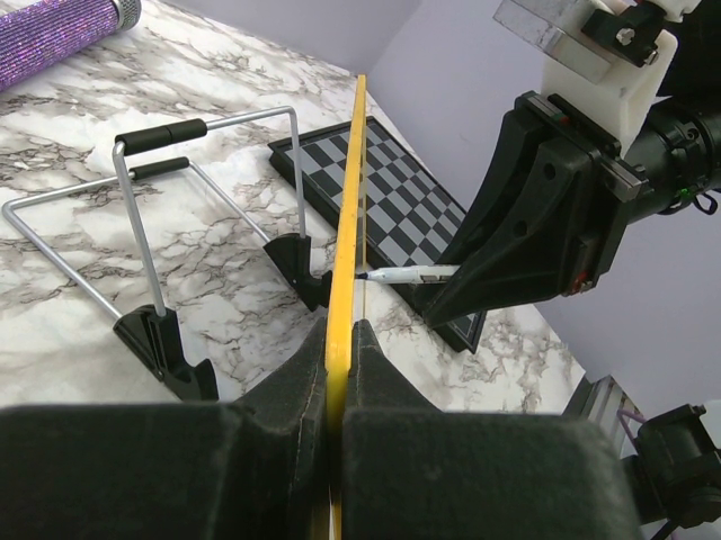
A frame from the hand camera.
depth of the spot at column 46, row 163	0.305 m
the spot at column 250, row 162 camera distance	0.464 m
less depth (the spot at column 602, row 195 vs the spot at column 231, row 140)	The spot at column 602, row 195
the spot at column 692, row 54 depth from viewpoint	0.204 m
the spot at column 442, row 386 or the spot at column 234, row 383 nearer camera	The spot at column 234, row 383
